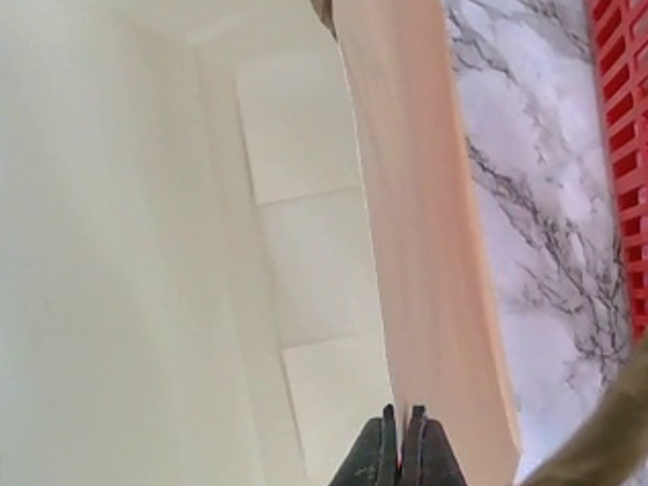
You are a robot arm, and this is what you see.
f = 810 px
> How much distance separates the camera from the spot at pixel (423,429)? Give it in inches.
5.3 inches
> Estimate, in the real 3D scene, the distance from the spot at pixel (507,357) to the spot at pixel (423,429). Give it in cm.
31.1 centimetres
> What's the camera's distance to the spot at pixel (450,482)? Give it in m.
0.108 metres
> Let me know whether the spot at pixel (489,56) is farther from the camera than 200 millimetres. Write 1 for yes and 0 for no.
1
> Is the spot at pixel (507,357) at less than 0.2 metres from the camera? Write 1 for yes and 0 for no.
0
